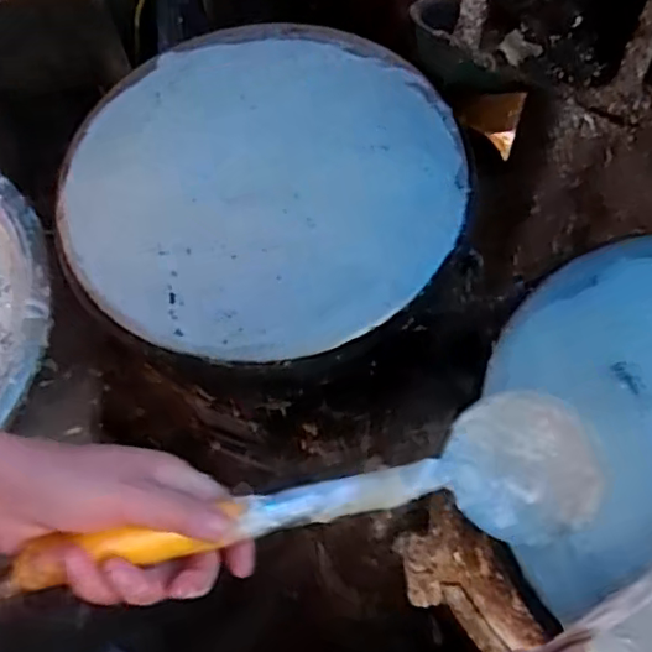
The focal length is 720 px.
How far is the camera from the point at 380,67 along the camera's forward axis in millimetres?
728

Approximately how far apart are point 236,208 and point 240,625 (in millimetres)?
879

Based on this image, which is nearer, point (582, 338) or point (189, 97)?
point (582, 338)

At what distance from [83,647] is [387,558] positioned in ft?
1.77

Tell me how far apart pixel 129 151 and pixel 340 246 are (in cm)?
23.6

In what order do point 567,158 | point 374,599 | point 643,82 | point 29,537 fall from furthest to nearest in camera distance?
point 374,599 → point 567,158 → point 643,82 → point 29,537

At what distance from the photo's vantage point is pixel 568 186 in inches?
34.67

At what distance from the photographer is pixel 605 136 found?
2.619 ft

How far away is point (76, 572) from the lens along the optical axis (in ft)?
1.20

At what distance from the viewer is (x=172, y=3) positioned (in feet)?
3.68

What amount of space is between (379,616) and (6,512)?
39.83 inches

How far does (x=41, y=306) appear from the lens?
0.76m

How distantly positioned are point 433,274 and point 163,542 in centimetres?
33.2

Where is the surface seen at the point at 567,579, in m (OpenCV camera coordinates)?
(0.170, 0.178, 0.517)

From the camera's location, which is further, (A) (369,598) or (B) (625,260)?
(A) (369,598)

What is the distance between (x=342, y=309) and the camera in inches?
23.88

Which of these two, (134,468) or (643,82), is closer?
(134,468)

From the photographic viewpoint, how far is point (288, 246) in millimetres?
628

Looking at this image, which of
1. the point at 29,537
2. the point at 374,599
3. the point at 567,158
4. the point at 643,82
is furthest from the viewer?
the point at 374,599

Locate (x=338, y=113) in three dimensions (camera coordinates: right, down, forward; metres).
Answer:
(0.012, -0.203, 0.677)

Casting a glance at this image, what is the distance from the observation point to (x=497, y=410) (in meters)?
0.48

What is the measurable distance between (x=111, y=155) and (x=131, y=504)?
1.385 ft

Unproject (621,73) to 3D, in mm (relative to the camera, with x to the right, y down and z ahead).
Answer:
(305, -261, 730)
